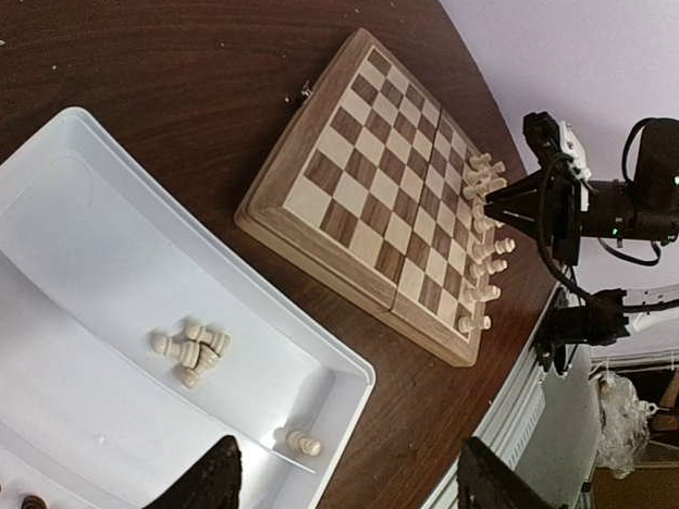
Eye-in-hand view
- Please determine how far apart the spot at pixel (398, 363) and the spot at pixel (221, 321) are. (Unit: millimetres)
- 174 millimetres
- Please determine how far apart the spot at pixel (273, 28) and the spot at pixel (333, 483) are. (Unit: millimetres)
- 421 millimetres
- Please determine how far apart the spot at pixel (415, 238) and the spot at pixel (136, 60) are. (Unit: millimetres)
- 286 millimetres
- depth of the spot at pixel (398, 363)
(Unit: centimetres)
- 32.7 centimetres
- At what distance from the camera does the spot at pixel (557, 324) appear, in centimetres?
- 55.3 centimetres
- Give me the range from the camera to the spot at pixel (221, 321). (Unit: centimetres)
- 23.1 centimetres
